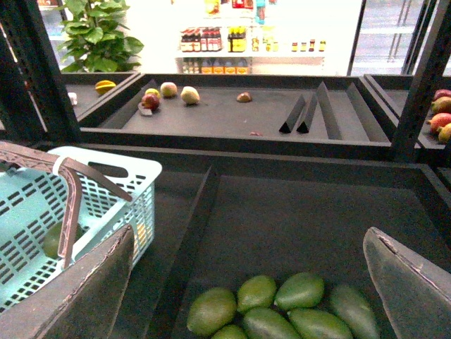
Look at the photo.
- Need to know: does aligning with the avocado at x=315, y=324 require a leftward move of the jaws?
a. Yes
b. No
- b
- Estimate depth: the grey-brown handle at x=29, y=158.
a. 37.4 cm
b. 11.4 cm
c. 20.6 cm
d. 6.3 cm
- a
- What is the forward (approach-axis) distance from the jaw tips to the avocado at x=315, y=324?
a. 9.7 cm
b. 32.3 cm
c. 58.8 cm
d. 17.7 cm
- d
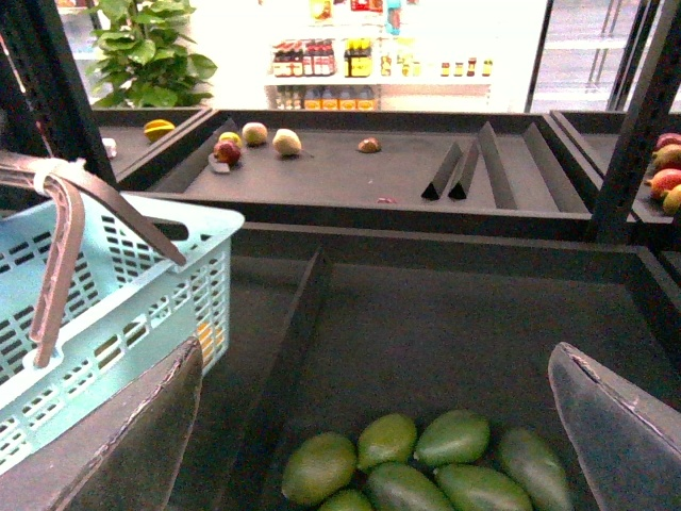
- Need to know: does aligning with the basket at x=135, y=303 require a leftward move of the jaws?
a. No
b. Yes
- b
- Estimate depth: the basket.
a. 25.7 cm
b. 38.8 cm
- b
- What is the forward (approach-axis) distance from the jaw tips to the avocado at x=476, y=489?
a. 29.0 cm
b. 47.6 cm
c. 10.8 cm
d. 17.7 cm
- d
